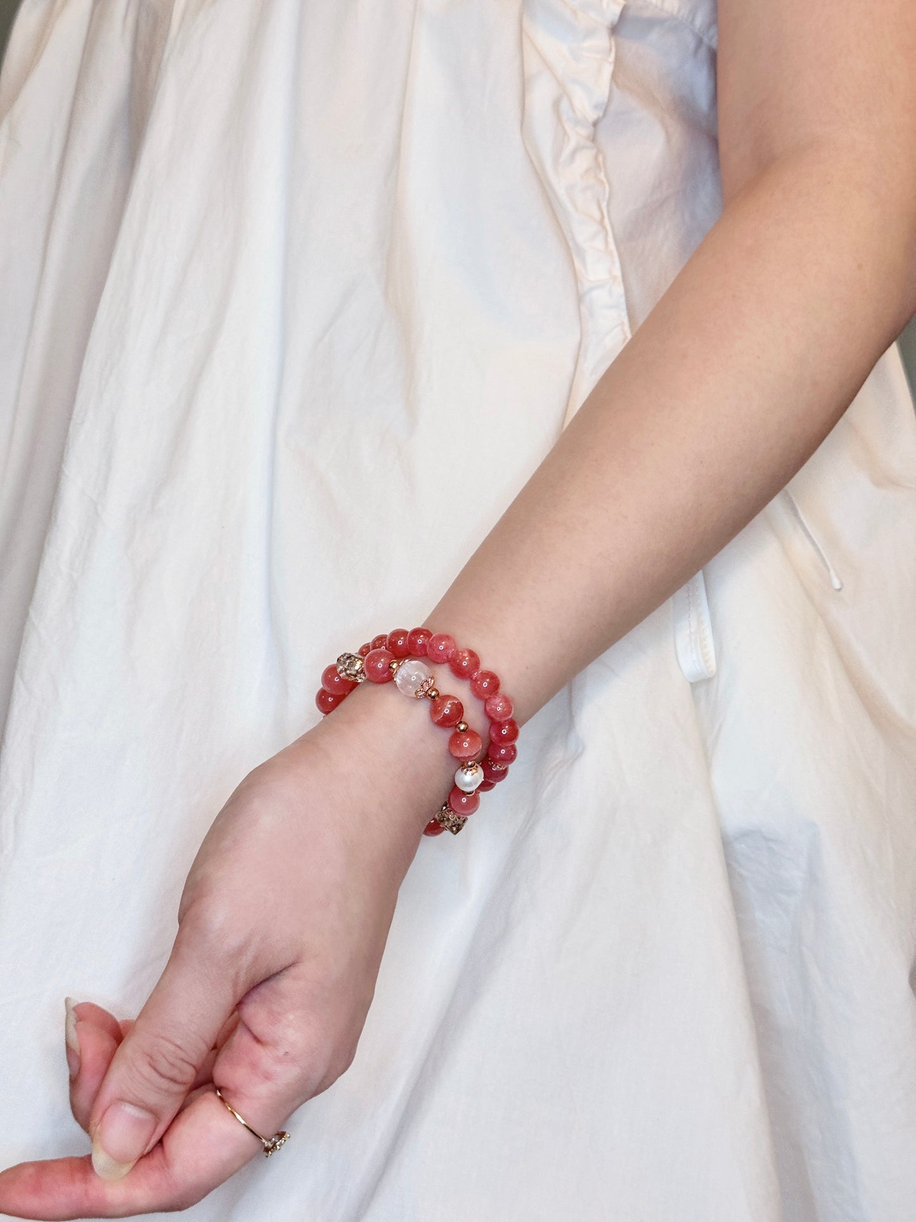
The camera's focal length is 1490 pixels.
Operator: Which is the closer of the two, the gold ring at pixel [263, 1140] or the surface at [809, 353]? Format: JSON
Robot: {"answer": "gold ring at pixel [263, 1140]"}
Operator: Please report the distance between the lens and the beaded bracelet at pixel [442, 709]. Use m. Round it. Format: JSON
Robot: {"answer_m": 0.40}
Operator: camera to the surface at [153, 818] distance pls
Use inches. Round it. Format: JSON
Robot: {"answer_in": 16}
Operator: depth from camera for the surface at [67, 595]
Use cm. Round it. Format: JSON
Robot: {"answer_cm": 43}
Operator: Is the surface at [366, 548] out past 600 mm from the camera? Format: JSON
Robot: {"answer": false}
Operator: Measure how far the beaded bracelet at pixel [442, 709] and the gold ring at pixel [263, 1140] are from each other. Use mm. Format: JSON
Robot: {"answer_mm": 117}
